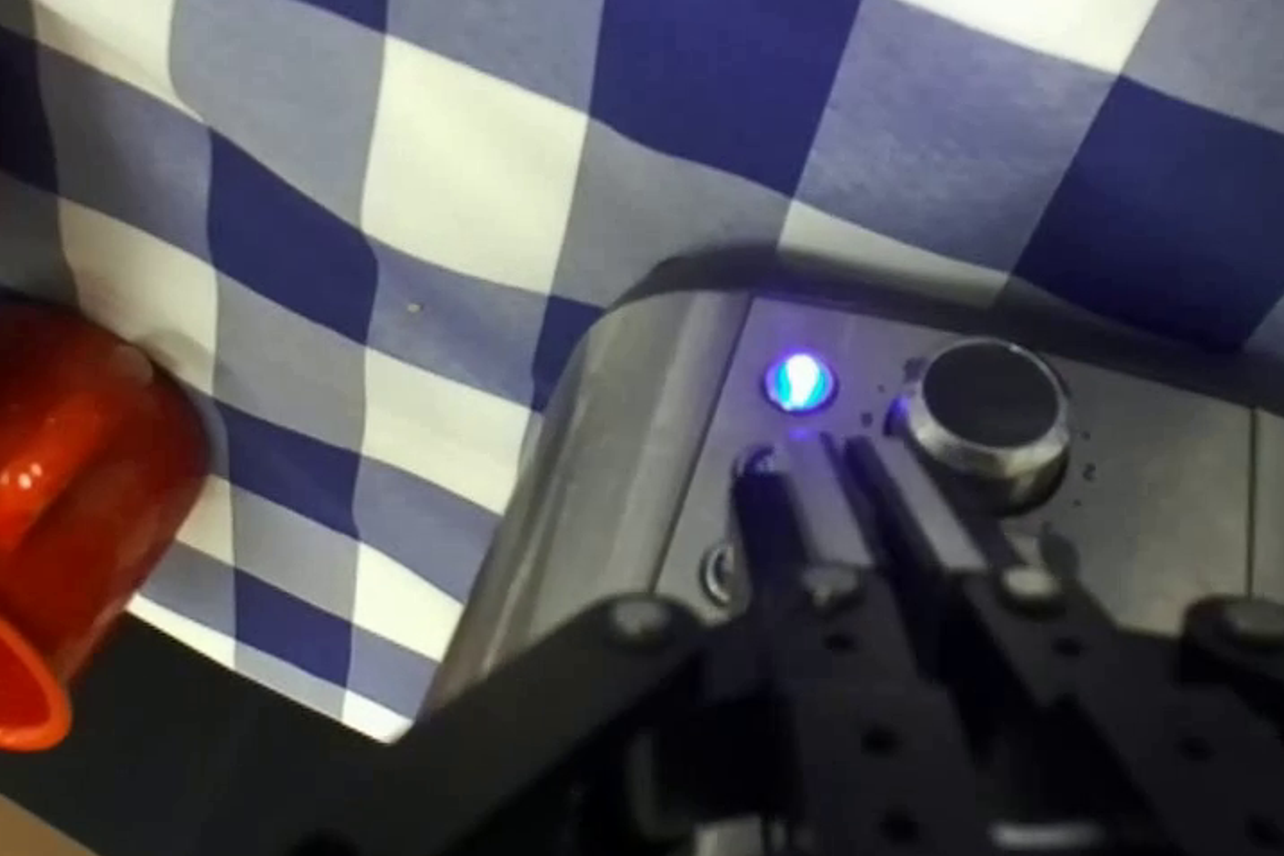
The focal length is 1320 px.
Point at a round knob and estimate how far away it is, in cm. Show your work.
Location: (989, 433)
Edge pixels: (924, 366), (1062, 462)
Span in the image = sqrt((1062 - 924)^2 + (462 - 366)^2) = 168 px
Actual span: about 2.4 cm
Depth = focal length * actual span / span in the image = 1320 * 2.4 / 168 = 18.9 cm
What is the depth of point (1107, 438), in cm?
20.9
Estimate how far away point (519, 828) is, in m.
0.096
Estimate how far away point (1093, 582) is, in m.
0.197
